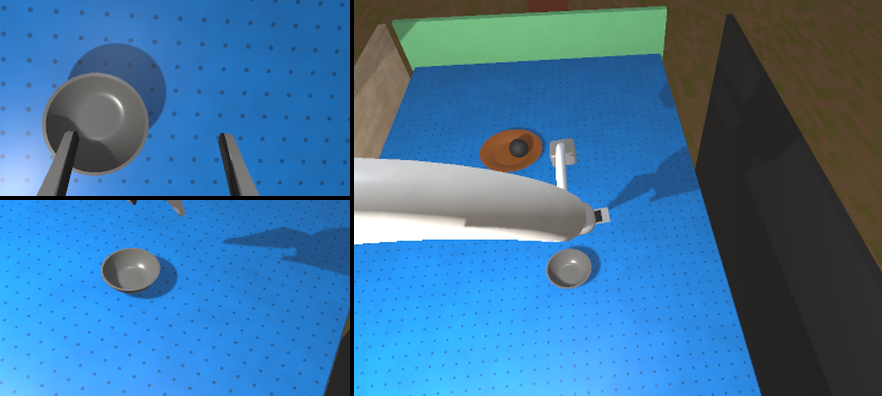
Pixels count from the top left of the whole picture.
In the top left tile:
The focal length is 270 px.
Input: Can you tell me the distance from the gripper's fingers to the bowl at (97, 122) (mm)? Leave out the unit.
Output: 133
